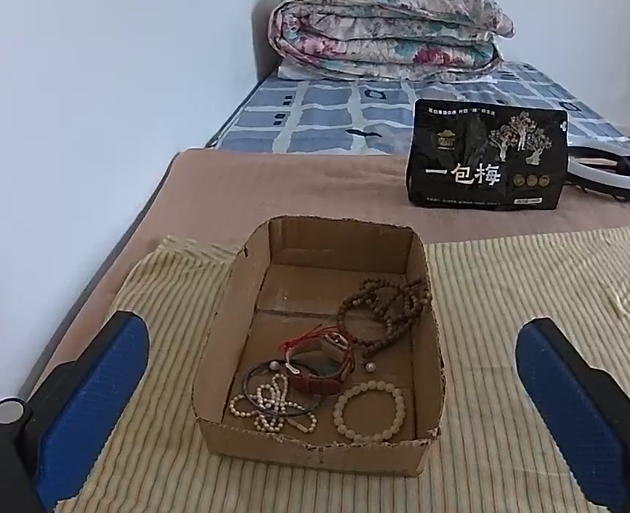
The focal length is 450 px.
(1) I need to know: is point column 604, row 423 nearer the camera than point column 275, row 460 is?
Solution: Yes.
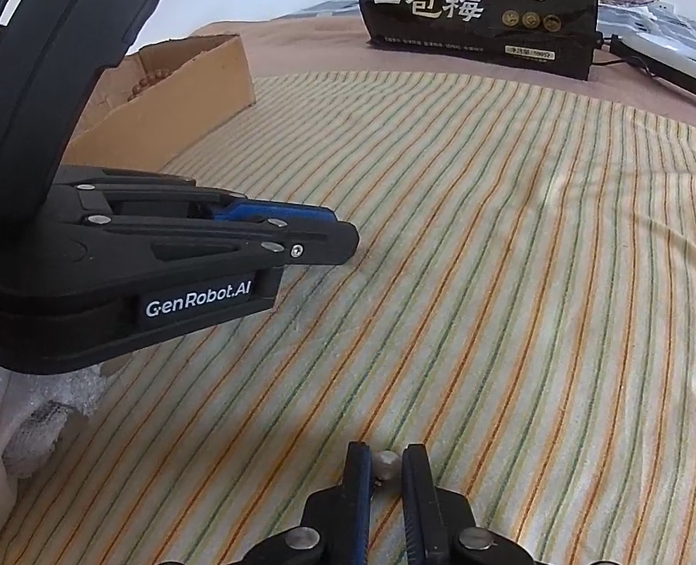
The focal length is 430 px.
(2) I need to know: is point column 68, row 483 nearer the camera than point column 645, row 206 is?
Solution: Yes.
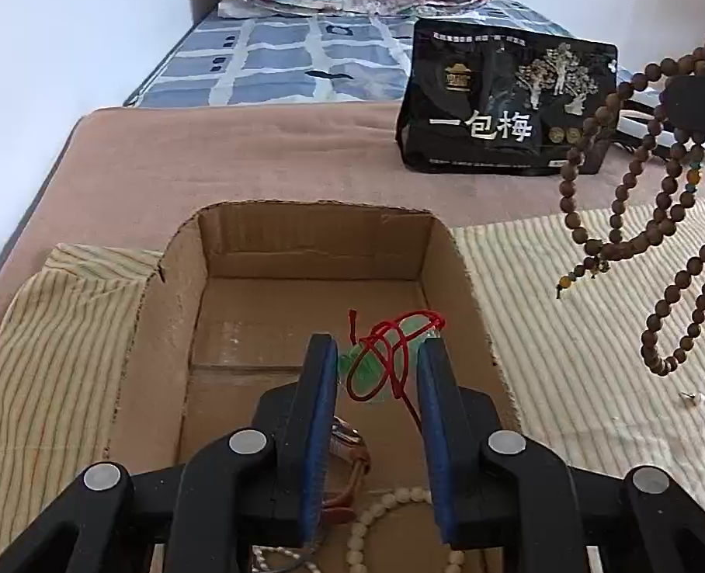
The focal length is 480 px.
(3) I need to know: is point column 185, row 59 nearer the camera than point column 46, row 88 is?
Solution: No.
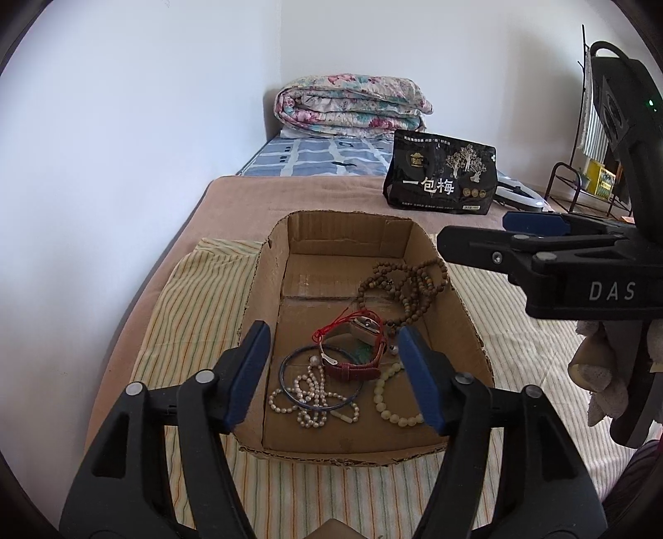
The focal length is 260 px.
(4) I need to know: is point column 443, row 330 nearer the camera than point column 454, row 398 is?
Solution: No.
